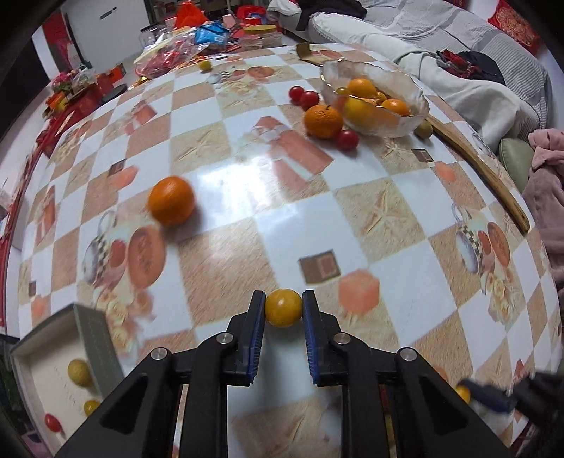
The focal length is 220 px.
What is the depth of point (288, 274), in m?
0.14
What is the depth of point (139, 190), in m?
0.17
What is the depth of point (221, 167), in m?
0.18
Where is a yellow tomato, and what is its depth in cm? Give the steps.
Location: (282, 307)
Endpoints: (283, 289), (283, 327)
Size in the image = 327 - 289 = 38 px
True size ≈ 2.0 cm
Depth = focal length · true size / size in the image = 220 · 2.0 / 38 = 11.6 cm
